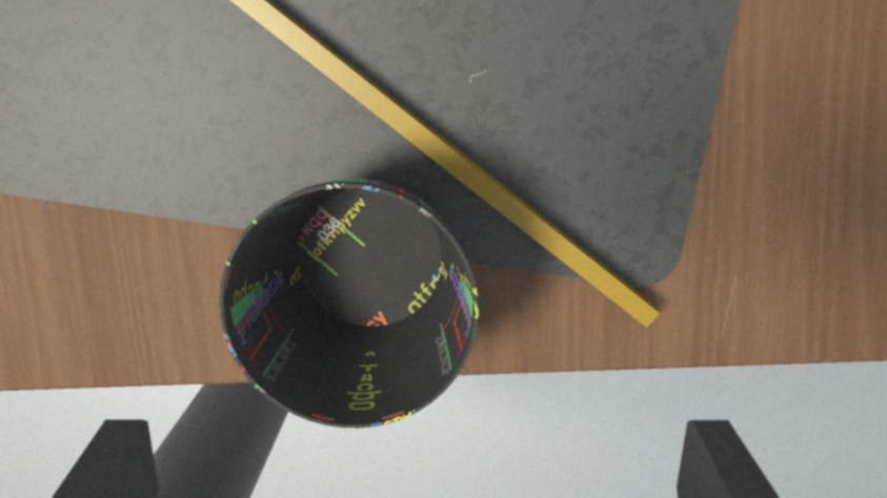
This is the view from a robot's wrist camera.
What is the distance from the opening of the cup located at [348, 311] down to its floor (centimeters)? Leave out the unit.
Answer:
6.6
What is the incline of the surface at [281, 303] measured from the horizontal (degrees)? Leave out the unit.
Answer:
76
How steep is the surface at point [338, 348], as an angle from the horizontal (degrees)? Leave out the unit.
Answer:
76
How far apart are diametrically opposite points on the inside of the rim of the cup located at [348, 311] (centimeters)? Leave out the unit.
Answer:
8.7
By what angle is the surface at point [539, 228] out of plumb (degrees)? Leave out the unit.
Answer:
89
